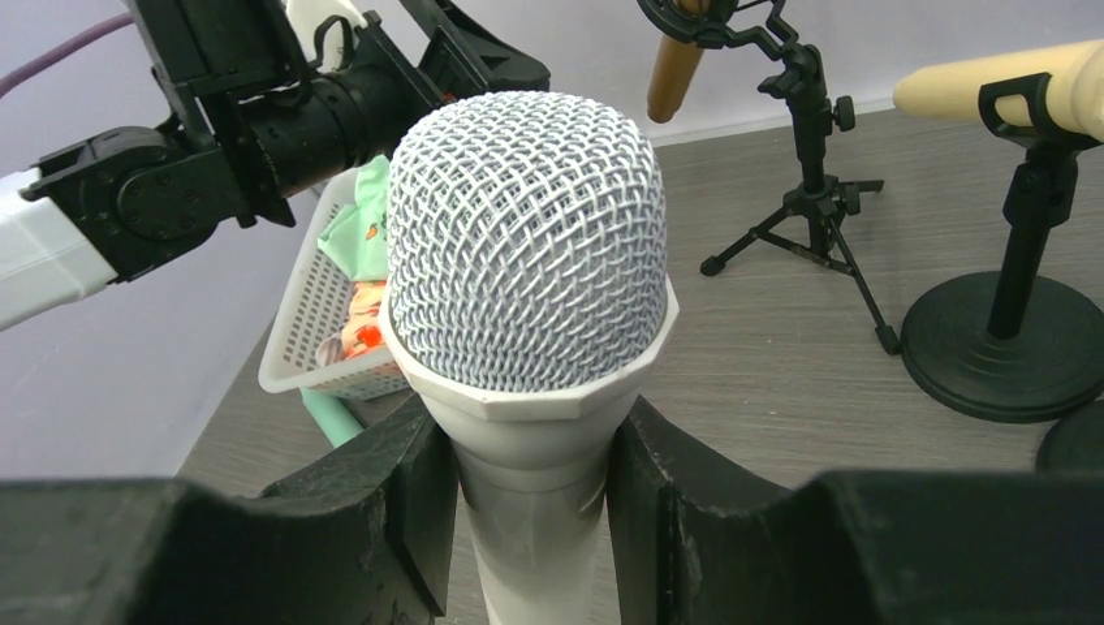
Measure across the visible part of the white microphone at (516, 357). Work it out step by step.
Actual size ≈ 4.0 cm
Opposite edges: (390, 348), (649, 368)
Apparent size = √((649 - 390)² + (368 - 348)²) = 260 px
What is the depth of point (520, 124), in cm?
8.0
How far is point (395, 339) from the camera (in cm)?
8.9
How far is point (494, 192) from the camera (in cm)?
7.4
